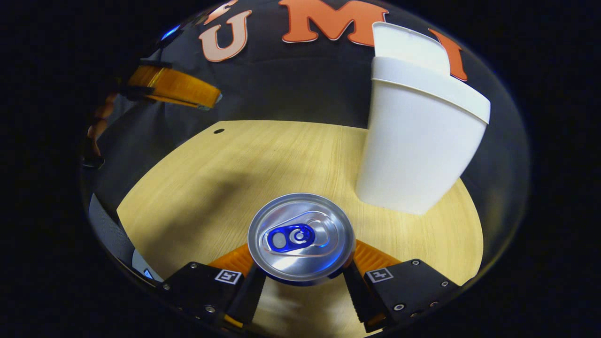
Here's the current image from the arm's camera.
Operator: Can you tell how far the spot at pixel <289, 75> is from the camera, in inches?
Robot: 16.2in.
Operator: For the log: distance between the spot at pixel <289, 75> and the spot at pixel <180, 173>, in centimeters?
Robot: 47.4cm.
